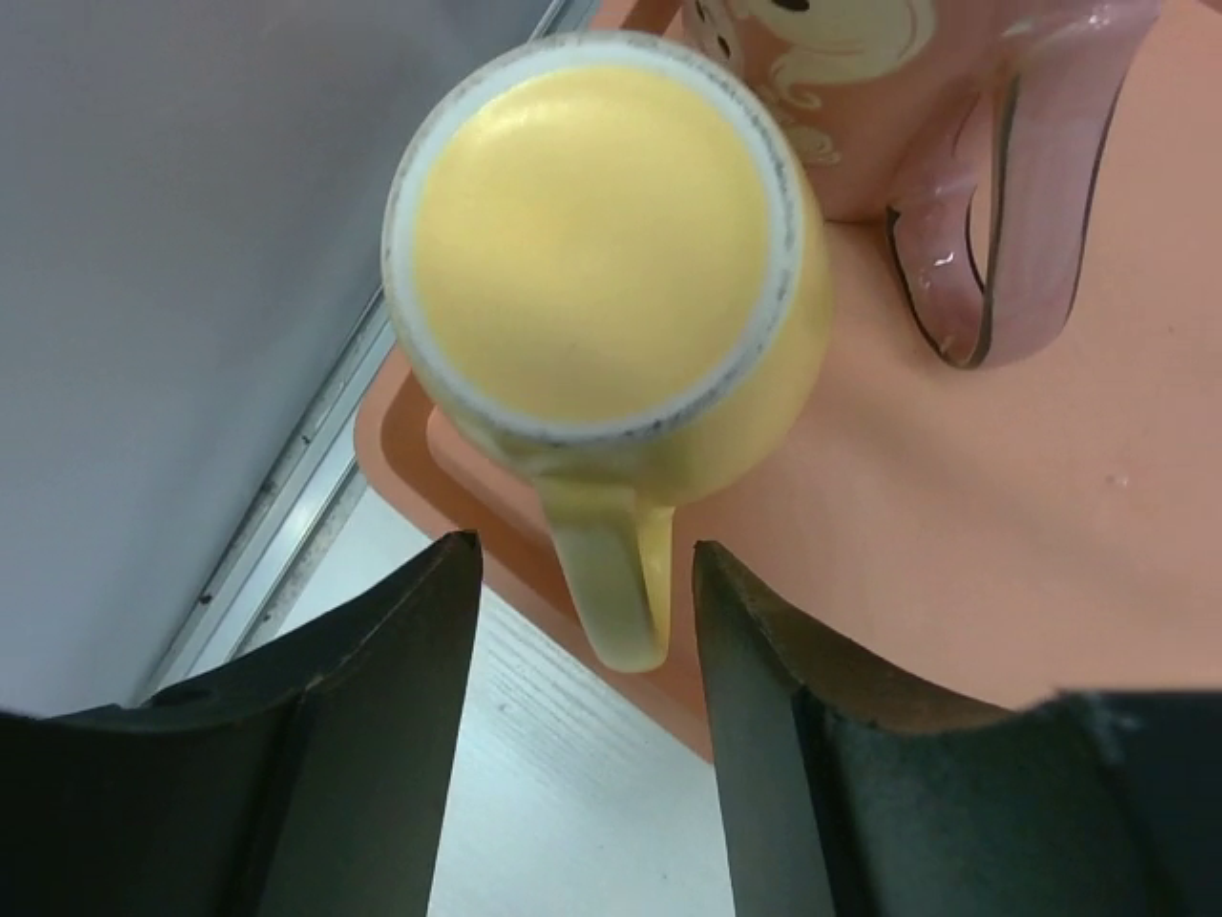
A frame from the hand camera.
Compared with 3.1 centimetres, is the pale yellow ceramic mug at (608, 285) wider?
yes
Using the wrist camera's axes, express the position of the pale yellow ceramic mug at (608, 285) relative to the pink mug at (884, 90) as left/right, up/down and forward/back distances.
left: 4.6 centimetres, down: 3.9 centimetres, back: 2.7 centimetres
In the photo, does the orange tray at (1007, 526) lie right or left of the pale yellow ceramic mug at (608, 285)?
right
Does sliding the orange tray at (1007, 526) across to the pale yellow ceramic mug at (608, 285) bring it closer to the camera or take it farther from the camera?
closer
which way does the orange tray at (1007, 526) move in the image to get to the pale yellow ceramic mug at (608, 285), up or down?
up
